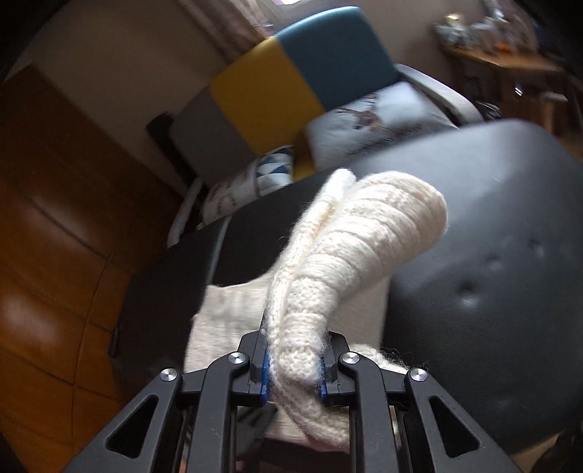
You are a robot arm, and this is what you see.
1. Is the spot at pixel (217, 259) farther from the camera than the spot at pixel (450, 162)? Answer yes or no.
Yes
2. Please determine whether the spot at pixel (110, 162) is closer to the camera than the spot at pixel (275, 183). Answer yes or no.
No
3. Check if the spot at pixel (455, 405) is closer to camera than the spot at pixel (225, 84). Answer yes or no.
Yes
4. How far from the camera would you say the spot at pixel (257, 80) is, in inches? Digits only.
28.0
